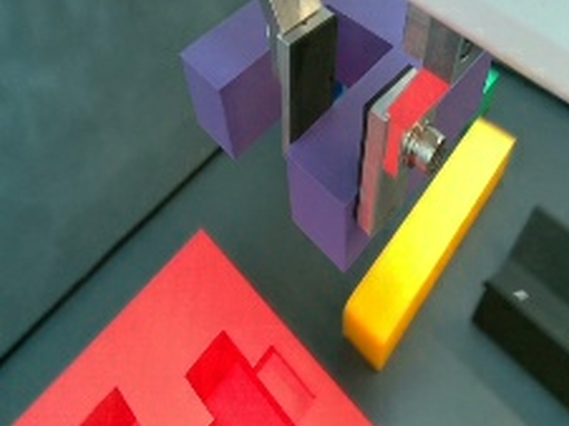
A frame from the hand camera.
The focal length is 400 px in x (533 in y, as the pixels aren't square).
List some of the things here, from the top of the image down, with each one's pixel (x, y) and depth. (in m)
1. green block: [492, 79], 0.401 m
2. yellow rectangular block: [376, 316], 0.289 m

